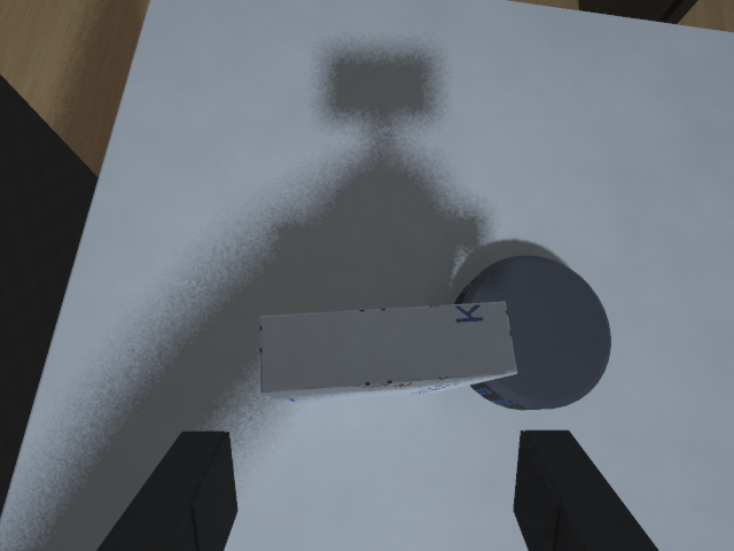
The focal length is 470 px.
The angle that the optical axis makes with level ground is 73 degrees.
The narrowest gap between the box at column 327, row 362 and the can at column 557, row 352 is 0.3 inches.
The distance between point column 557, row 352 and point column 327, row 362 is 5.9 inches.
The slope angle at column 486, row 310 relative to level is 1 degree.
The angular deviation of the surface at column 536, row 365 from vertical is 90 degrees.
